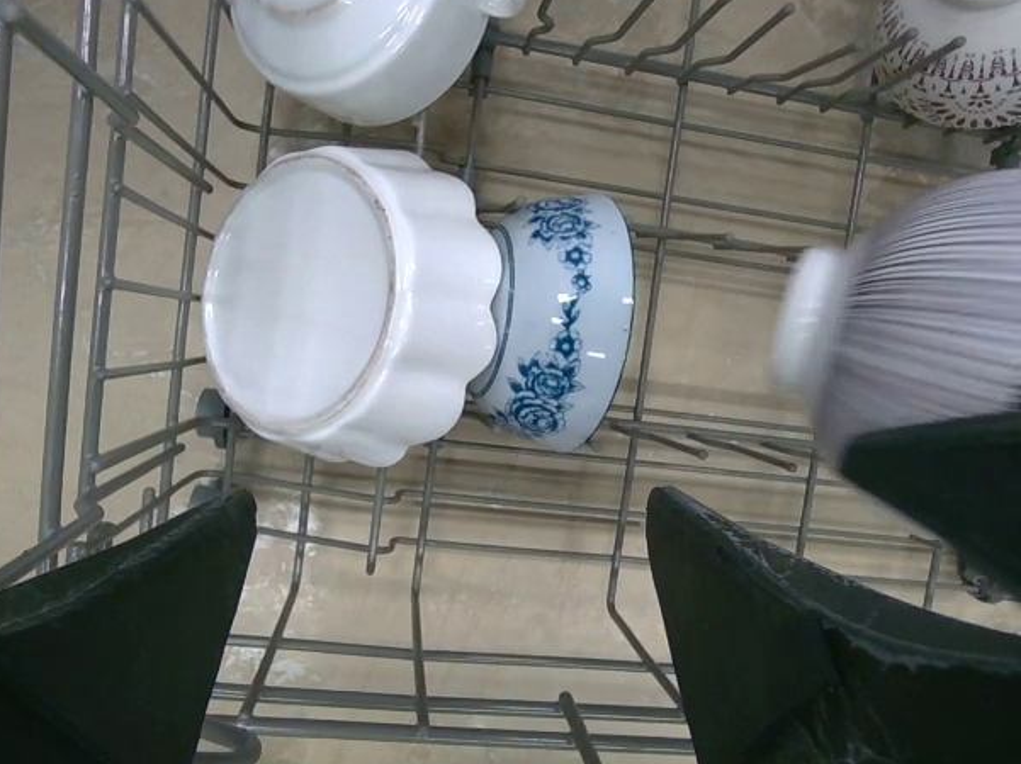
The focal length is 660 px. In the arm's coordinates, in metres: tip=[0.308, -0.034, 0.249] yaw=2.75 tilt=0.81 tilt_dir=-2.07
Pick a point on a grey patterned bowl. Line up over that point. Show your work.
Grey patterned bowl: at (982, 80)
Where the gripper would land: (428, 445)
Gap right in the picture ≈ 0.243 m
Gap up in the picture ≈ 0.158 m
Picture right, in the arm's axes = (cos(yaw), sin(yaw)) = (cos(2.75), sin(2.75)) = (-0.924, 0.382)
Picture up, in the arm's axes = (-sin(yaw), cos(yaw)) = (-0.382, -0.924)
Move = gap right × picture right + gap up × picture up = 0.243 × (-0.924, 0.382) + 0.158 × (-0.382, -0.924) = (-0.285, -0.053) m
Goal = tip + move = (0.308, -0.034) + (-0.285, -0.053) = (0.023, -0.087) m
Distance to move = √((-0.285)² + (-0.053)²) = 0.290 m
Lined up before the move (within 0.02 m)? 0.290 ≥ 0.02, so no
